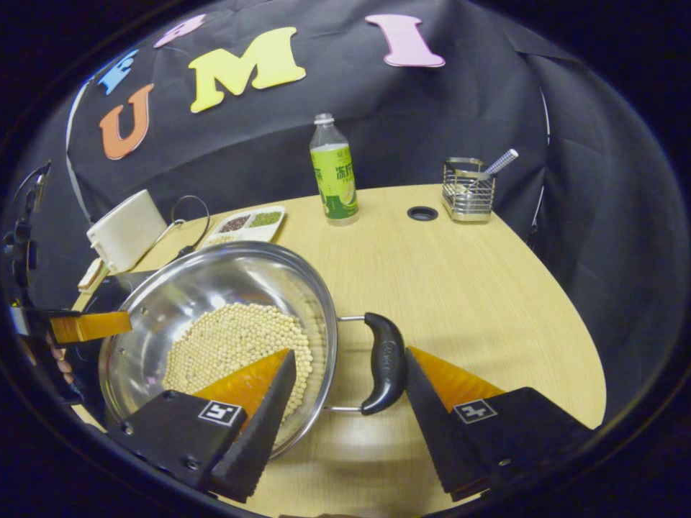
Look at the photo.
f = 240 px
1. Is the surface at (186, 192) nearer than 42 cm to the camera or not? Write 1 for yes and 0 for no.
0
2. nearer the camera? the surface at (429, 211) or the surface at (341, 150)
surface at (341, 150)
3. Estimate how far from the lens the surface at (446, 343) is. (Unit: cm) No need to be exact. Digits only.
19
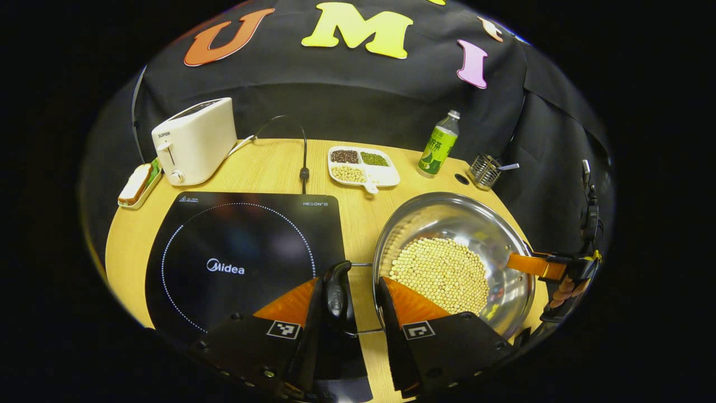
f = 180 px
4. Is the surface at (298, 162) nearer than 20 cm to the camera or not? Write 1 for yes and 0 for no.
0
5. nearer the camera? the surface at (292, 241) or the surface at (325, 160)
surface at (292, 241)
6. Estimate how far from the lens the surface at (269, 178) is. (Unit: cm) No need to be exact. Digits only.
31
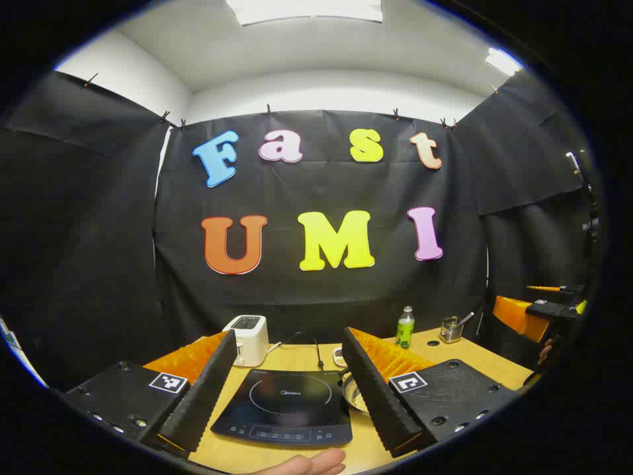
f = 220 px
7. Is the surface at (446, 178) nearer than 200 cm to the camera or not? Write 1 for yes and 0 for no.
1
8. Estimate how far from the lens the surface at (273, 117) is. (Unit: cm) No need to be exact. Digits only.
99
